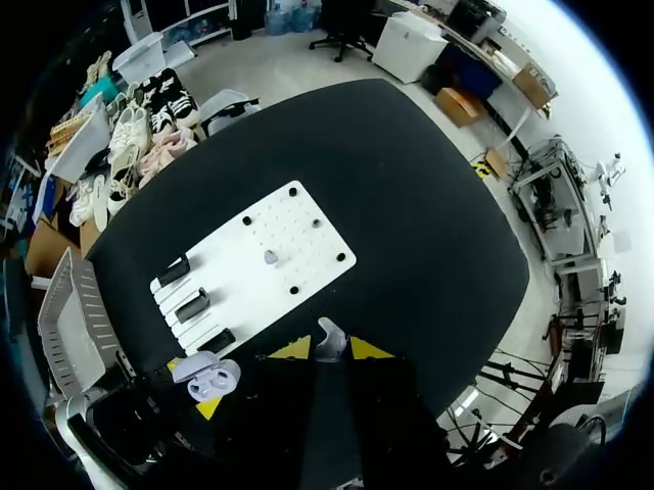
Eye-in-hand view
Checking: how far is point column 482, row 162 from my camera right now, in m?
Roughly 1.430 m
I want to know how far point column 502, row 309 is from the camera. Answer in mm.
Roughly 361 mm
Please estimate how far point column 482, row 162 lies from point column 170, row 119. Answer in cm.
Roughly 216.5 cm
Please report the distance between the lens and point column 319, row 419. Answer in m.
Roughly 0.271 m
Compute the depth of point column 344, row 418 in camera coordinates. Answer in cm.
Roughly 27.8 cm
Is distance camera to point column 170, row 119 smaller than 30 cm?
Nope
